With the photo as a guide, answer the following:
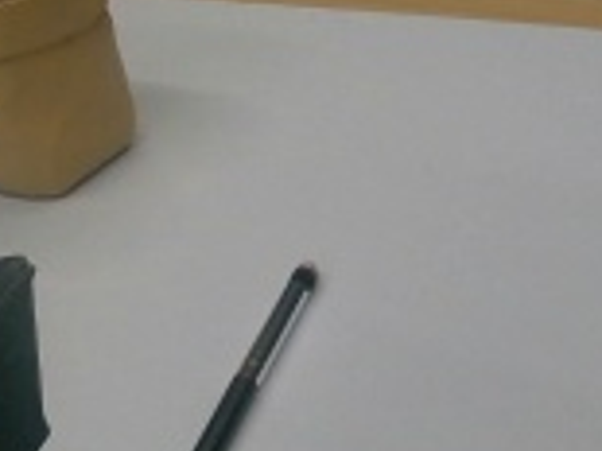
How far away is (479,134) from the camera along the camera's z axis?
1.075 ft

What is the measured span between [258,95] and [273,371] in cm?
16.9

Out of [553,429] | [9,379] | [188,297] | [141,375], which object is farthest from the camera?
[188,297]

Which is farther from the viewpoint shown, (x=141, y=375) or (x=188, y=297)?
(x=188, y=297)

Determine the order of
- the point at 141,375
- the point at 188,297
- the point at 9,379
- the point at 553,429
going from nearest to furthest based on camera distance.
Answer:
the point at 9,379 → the point at 553,429 → the point at 141,375 → the point at 188,297

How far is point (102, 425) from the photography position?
224 millimetres

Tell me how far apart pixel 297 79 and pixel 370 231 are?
0.401 feet

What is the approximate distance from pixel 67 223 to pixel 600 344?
186 millimetres

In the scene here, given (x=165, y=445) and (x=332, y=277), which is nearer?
(x=165, y=445)

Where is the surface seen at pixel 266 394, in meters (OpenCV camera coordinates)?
(-0.010, 0.046, 0.228)

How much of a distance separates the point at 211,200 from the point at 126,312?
0.209 ft

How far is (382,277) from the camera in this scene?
264 millimetres

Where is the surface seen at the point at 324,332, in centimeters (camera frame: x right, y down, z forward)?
(0.6, 3.1, 24.5)

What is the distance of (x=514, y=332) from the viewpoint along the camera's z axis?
0.780 feet

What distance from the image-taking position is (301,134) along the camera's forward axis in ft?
1.120

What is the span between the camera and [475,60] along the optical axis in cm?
37.9

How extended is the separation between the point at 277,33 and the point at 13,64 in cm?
16.9

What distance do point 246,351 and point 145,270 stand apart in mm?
55

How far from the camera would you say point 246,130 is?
1.140 feet

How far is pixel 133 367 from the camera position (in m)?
0.242

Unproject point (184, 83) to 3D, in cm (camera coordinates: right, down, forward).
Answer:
(-5.4, -6.4, 38.9)

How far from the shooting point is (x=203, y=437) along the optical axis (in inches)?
8.36
